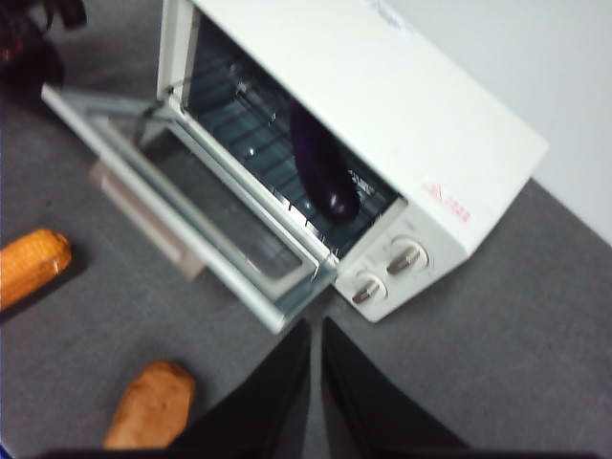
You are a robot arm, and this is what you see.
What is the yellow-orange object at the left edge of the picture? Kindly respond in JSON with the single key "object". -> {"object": "ear of corn"}
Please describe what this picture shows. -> A white toaster oven with its door open and an eggplant inside stands on a dark grey surface, with an ear of corn and a brownish-orange, rounded object lying nearby.
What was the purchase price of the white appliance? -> The photo does not reveal its price.
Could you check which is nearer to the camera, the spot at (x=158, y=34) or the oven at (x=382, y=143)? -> oven at (x=382, y=143)
